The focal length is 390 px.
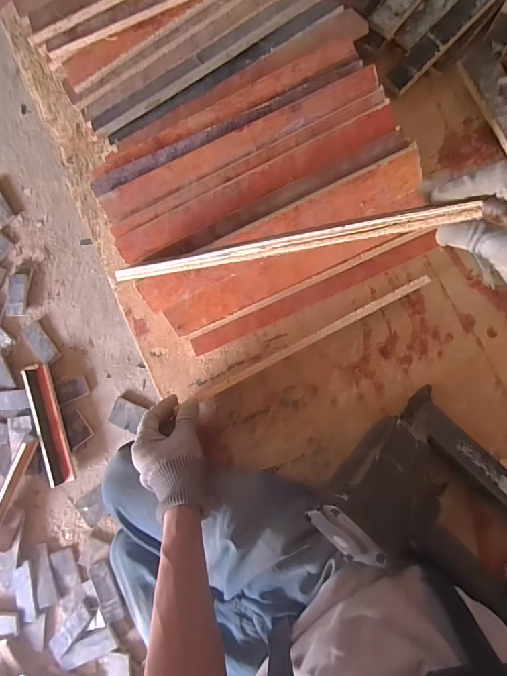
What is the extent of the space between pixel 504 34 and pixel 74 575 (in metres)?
1.653

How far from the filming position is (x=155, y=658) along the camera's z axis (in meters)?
0.337

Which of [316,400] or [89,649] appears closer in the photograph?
[316,400]

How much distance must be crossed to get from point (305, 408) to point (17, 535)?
1232mm

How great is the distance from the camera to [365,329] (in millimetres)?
552

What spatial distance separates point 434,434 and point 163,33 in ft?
2.189

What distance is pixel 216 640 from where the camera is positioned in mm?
362

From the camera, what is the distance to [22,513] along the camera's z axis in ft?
4.192

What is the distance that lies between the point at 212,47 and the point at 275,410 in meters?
0.532

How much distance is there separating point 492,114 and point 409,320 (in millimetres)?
290

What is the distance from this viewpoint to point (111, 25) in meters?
0.566

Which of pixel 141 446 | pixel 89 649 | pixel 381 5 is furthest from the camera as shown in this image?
pixel 89 649

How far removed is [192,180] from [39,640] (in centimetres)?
149.4

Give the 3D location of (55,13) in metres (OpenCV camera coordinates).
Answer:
(-0.279, -0.457, 0.550)

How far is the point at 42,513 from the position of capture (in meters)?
1.292

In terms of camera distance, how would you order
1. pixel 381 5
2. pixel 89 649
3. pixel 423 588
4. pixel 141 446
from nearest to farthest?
pixel 423 588 → pixel 141 446 → pixel 381 5 → pixel 89 649

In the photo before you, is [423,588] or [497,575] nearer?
[423,588]

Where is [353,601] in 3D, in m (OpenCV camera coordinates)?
(0.100, 0.262, 0.387)

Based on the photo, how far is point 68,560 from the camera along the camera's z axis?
126.6 cm

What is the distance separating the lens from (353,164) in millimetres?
483

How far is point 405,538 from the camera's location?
1.385ft

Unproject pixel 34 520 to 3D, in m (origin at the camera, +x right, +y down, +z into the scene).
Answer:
(-0.723, 0.603, 1.287)
